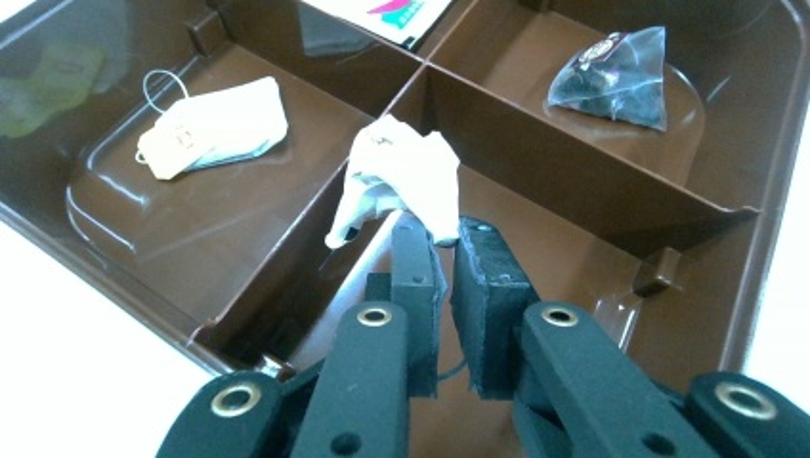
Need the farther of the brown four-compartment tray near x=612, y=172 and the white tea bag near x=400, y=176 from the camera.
brown four-compartment tray
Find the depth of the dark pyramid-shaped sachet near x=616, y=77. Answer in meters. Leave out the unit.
0.196
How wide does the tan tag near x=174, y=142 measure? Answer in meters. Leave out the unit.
0.025
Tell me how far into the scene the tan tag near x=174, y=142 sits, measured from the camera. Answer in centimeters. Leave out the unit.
18.6
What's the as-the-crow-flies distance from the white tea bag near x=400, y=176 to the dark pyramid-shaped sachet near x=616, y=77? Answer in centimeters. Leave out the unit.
15.3
